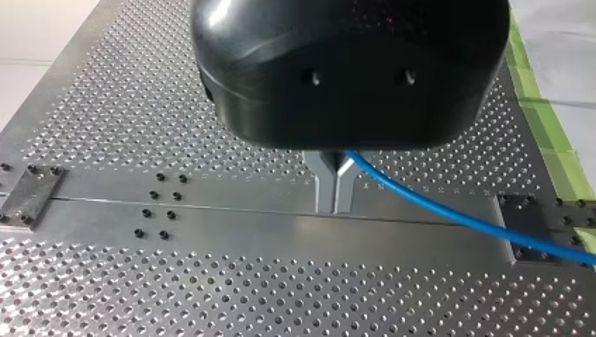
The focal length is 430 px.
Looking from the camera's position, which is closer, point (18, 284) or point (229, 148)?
point (18, 284)

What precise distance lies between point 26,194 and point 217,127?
0.263m

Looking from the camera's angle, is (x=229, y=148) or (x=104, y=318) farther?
(x=229, y=148)

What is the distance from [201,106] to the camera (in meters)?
0.674

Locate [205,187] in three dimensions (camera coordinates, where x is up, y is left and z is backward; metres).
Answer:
(-0.008, 0.129, -0.567)

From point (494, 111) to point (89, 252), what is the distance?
0.611 metres

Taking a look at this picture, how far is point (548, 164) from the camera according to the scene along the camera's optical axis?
608 millimetres

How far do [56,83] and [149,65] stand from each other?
5.85 inches

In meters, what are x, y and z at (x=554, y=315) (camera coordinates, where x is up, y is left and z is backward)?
(-0.145, -0.273, -0.464)

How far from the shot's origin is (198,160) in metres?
0.598

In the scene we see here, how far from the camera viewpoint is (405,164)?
23.68 inches

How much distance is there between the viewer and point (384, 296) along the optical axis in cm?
47.1

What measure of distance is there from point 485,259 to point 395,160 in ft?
0.585

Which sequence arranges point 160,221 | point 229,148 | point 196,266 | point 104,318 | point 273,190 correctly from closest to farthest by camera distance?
point 104,318 → point 196,266 → point 160,221 → point 273,190 → point 229,148

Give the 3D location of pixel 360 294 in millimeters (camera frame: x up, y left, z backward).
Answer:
(-124, -64, -472)

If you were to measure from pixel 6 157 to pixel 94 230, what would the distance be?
0.198 meters

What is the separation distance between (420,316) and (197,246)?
0.869ft

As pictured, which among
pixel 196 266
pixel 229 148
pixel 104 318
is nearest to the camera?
pixel 104 318

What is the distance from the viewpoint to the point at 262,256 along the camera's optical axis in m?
0.501

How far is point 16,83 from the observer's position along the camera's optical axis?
0.710 m

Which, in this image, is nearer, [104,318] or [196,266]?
[104,318]

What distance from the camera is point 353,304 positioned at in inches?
18.30

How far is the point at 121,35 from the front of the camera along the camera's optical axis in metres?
0.798
